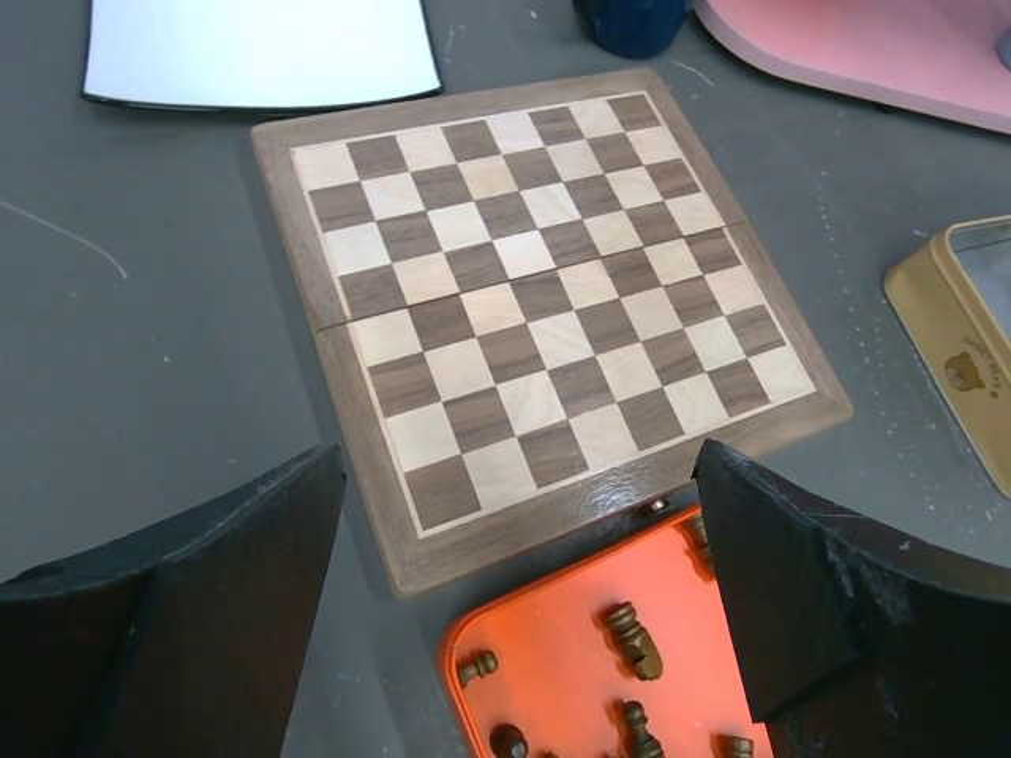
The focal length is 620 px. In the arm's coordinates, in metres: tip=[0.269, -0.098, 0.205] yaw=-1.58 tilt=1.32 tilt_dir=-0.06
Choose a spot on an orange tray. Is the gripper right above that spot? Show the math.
Orange tray: pixel (559, 686)
Going straight down, the gripper lands at: (459, 564)
Gap right in the picture ≈ 0.054 m
Gap up in the picture ≈ -0.054 m
Picture right, in the arm's axes = (cos(yaw), sin(yaw)) = (cos(-1.58), sin(-1.58)) = (-0.009, -1.000)
Picture up, in the arm's axes = (-sin(yaw), cos(yaw)) = (1.000, -0.009)
Move = gap right × picture right + gap up × picture up = 0.054 × (-0.009, -1.000) + (-0.054) × (1.000, -0.009) = (-0.054, -0.054) m
Target = tip + move = (0.269, -0.098) + (-0.054, -0.054) = (0.215, -0.152) m
Length of the move = √((-0.054)² + (-0.054)²) = 0.076 m
Lined up (within 0.02 m)? 0.076 ≥ 0.02, so no
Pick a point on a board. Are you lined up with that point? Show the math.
Board: pixel (548, 303)
Going straight down, the gripper lands at: (459, 564)
Gap right in the picture ≈ 0.045 m
Gap up in the picture ≈ 0.146 m
Picture right, in the arm's axes = (cos(yaw), sin(yaw)) = (cos(-1.58), sin(-1.58)) = (-0.009, -1.000)
Picture up, in the arm's axes = (-sin(yaw), cos(yaw)) = (1.000, -0.009)
Move = gap right × picture right + gap up × picture up = 0.045 × (-0.009, -1.000) + 0.146 × (1.000, -0.009) = (0.146, -0.046) m
Target = tip + move = (0.269, -0.098) + (0.146, -0.046) = (0.415, -0.144) m
Length of the move = √(0.146² + (-0.046)²) = 0.153 m
Lined up (within 0.02 m)? 0.153 ≥ 0.02, so no
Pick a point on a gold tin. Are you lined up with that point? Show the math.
Gold tin: pixel (950, 291)
Going straight down, the gripper lands at: (459, 564)
Gap right in the picture ≈ 0.308 m
Gap up in the picture ≈ 0.177 m
Picture right, in the arm's axes = (cos(yaw), sin(yaw)) = (cos(-1.58), sin(-1.58)) = (-0.009, -1.000)
Picture up, in the arm's axes = (-sin(yaw), cos(yaw)) = (1.000, -0.009)
Move = gap right × picture right + gap up × picture up = 0.308 × (-0.009, -1.000) + 0.177 × (1.000, -0.009) = (0.174, -0.310) m
Target = tip + move = (0.269, -0.098) + (0.174, -0.310) = (0.443, -0.408) m
Length of the move = √(0.174² + (-0.310)²) = 0.355 m
Lined up (within 0.02 m)? 0.355 ≥ 0.02, so no
